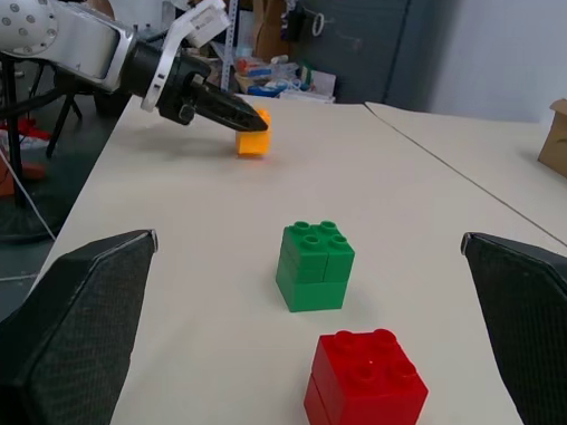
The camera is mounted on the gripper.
the red cube seen at 365,397 z distance from camera	0.146 metres
point 458,170 to the red cube seen at 365,397 straight line	0.436 metres
farther target (point 549,392, point 458,170)	Point 458,170
depth reading for point 271,384	0.194 metres
